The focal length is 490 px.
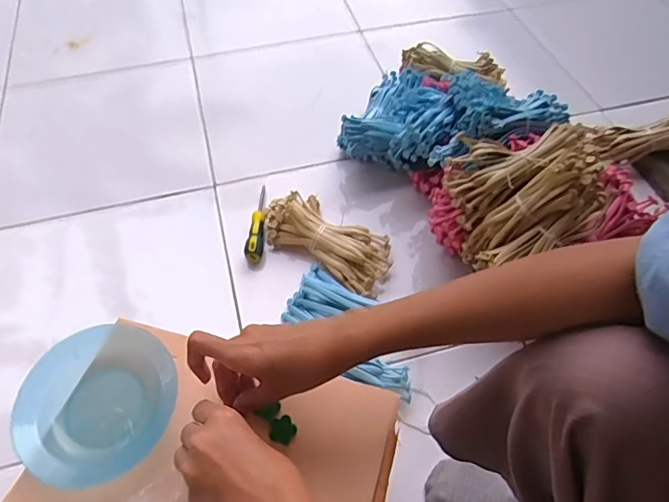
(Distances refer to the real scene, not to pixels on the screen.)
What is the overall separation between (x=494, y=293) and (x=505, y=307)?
1.2 cm

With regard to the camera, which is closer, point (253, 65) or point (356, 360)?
point (356, 360)

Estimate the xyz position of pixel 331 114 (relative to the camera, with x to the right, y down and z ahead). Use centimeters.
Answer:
(-0.6, -31.0, 111.5)

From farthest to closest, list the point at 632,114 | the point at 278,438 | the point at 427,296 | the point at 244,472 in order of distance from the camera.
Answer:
the point at 632,114, the point at 278,438, the point at 427,296, the point at 244,472

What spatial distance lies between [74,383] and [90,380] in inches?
0.49

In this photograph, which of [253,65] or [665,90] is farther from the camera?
[665,90]

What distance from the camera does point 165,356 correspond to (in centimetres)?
44.7

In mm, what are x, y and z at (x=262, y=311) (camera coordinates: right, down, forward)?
(-113, 95, 783)

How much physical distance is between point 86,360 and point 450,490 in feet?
1.407

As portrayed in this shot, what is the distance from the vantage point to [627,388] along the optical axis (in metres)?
0.282

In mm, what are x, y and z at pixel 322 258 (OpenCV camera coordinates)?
(-18, 11, 772)

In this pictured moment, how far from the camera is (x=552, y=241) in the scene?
2.158ft

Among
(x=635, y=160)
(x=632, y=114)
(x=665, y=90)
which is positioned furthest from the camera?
(x=665, y=90)

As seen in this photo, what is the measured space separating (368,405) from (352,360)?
8.4cm

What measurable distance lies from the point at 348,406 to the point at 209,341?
13.8 cm

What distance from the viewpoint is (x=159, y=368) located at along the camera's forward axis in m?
0.444

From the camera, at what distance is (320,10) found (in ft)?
4.226

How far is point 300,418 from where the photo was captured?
42.6 cm

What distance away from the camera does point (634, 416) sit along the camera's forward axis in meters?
0.279

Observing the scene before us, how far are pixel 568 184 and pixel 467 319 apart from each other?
36.7 centimetres

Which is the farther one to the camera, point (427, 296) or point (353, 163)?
point (353, 163)

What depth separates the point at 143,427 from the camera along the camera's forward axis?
419 millimetres

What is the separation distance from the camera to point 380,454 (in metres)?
0.410
